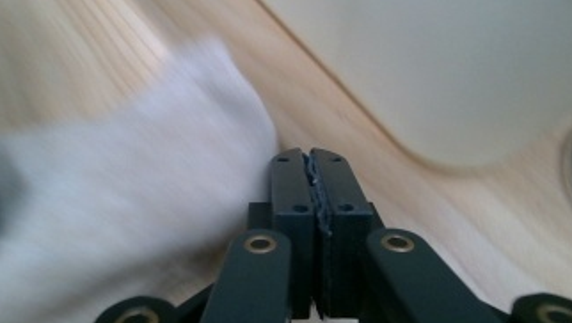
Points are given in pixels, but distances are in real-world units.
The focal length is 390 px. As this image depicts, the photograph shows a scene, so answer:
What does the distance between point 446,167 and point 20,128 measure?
13.8 centimetres

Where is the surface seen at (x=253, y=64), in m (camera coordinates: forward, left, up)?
(0.142, 0.012, 0.036)

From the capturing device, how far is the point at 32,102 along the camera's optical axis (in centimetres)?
12.5

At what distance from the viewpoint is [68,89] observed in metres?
0.129

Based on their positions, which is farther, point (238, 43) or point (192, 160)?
point (238, 43)

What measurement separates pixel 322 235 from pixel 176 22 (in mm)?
113

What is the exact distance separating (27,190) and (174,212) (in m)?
0.029

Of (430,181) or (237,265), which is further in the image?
(430,181)

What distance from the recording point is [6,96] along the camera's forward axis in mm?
124

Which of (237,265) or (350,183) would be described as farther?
(350,183)

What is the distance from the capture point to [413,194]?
12.4 cm

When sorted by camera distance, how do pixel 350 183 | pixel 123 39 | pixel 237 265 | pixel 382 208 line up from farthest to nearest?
pixel 123 39 → pixel 382 208 → pixel 350 183 → pixel 237 265

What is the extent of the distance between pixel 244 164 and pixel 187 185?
15 millimetres

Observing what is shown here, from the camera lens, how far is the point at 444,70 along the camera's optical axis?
95mm

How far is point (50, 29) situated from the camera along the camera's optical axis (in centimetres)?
14.1

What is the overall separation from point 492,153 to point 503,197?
2.3cm

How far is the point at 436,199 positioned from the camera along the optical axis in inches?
4.87

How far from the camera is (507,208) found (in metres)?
0.125

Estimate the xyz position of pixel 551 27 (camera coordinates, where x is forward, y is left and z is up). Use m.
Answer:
(0.071, -0.048, 0.024)

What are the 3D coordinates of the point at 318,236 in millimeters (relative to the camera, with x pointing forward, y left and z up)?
(76, -6, -15)

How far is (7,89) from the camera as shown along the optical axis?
0.126 meters

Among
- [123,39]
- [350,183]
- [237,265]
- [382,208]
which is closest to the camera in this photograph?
[237,265]

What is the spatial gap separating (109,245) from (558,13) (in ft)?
0.303
